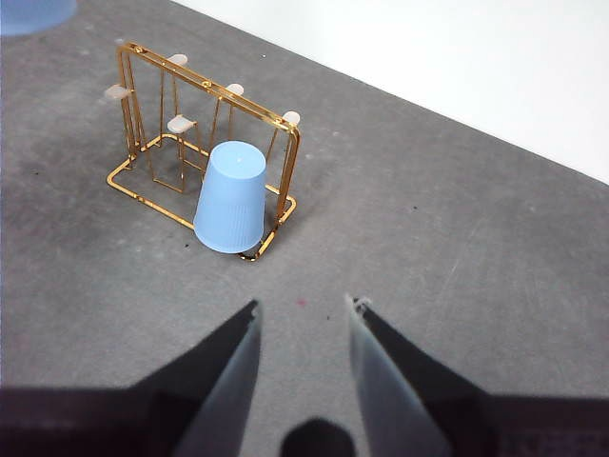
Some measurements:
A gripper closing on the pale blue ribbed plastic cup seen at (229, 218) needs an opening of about 7 centimeters.
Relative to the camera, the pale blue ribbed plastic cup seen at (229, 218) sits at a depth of 45 centimeters.
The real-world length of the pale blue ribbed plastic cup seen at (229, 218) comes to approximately 13 centimeters.
